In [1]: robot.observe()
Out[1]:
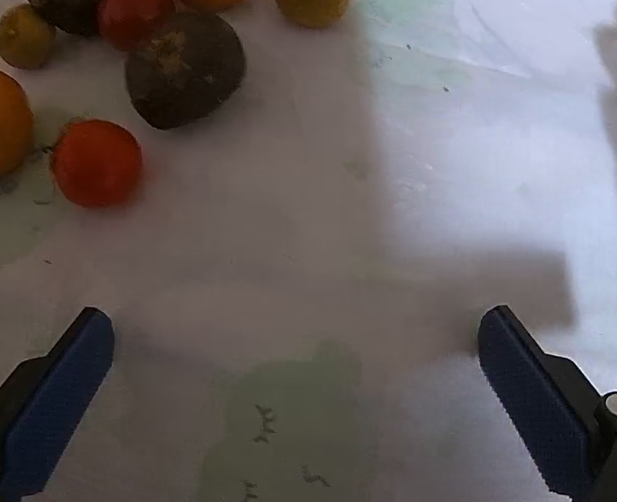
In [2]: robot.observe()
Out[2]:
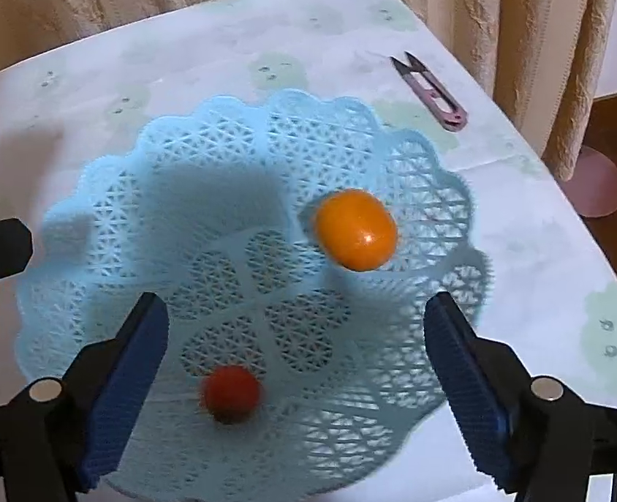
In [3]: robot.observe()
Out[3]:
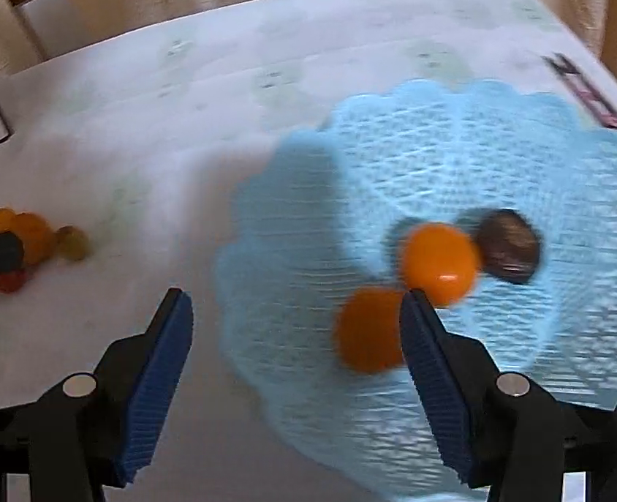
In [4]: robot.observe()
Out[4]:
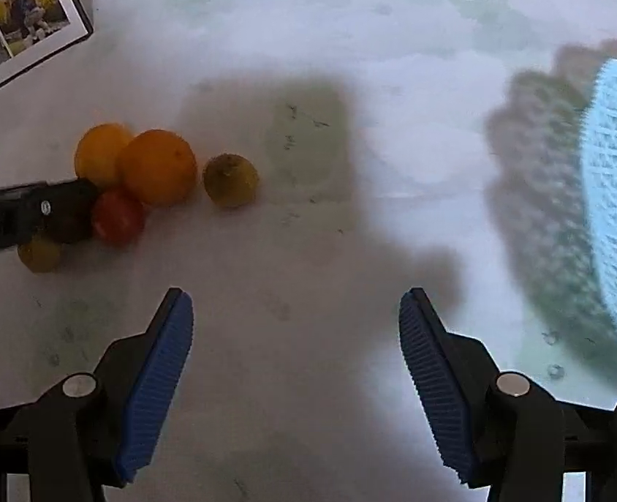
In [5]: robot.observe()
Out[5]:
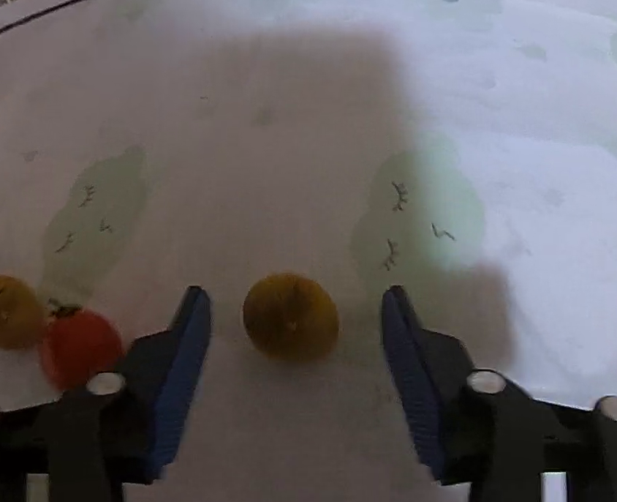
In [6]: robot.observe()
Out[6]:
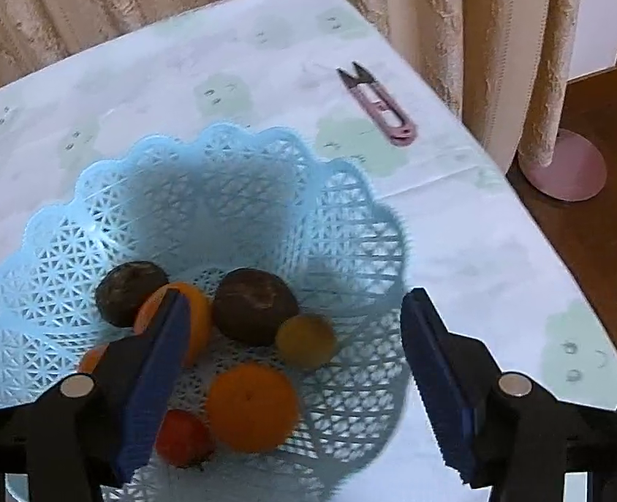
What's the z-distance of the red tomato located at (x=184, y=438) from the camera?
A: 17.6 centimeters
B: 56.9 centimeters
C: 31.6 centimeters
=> A: 17.6 centimeters
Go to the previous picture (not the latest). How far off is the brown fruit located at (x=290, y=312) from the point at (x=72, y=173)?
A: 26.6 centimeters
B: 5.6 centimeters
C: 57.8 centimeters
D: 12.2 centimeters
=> D: 12.2 centimeters
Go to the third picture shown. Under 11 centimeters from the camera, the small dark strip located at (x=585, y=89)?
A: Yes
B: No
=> B: No
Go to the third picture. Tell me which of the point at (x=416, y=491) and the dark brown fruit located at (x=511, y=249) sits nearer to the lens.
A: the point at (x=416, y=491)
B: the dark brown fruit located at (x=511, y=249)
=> A: the point at (x=416, y=491)
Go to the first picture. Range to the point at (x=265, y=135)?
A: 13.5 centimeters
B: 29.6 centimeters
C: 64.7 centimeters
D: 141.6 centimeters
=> A: 13.5 centimeters
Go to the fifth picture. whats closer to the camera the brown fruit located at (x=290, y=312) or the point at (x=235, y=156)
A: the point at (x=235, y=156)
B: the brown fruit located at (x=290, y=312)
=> B: the brown fruit located at (x=290, y=312)
